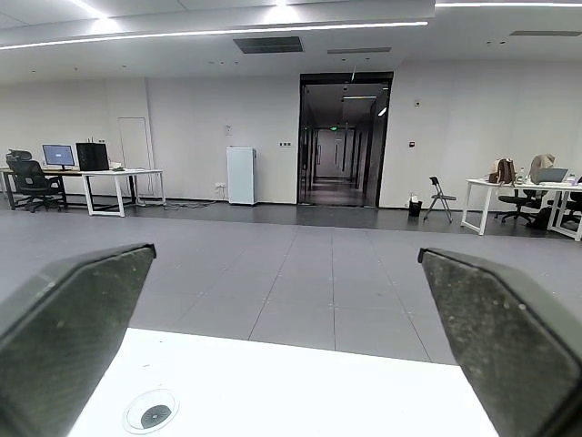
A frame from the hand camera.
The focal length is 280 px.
From this vantage point, how far off is pixel (115,323)? Answer in inches. Round it. -> 3
What distance is pixel (400,413) from the camera at? Answer in inches. Round it. -> 12
Pixel (283,398) — depth? Answer in inches. Round it. -> 13
